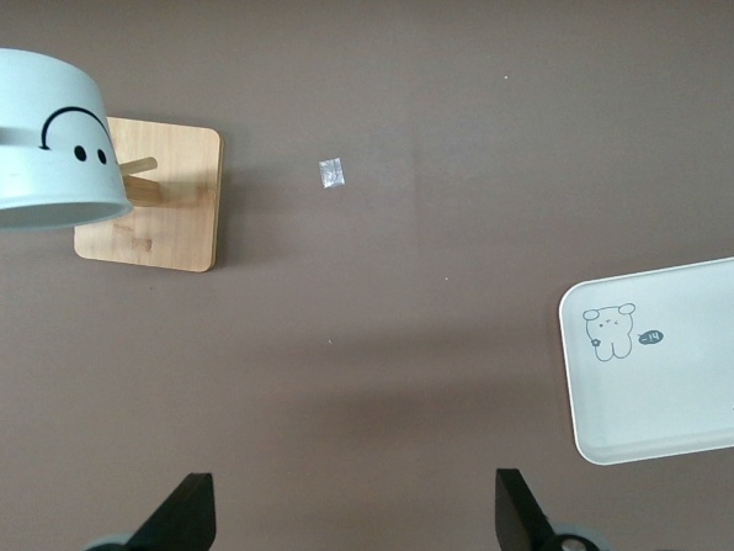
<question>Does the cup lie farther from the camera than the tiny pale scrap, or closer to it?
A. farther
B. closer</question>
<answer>B.</answer>
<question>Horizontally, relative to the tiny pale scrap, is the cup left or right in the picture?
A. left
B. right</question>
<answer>A.</answer>
